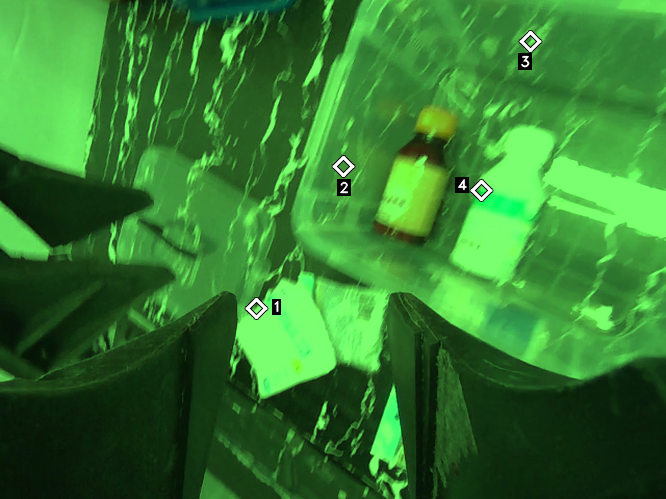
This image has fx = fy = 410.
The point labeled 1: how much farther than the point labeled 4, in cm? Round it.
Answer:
17 centimetres
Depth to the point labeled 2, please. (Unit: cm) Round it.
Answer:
27 centimetres
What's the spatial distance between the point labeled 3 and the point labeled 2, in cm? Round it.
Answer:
13 centimetres
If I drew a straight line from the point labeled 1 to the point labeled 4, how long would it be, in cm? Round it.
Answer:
27 centimetres
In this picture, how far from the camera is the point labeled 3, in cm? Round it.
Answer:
24 centimetres
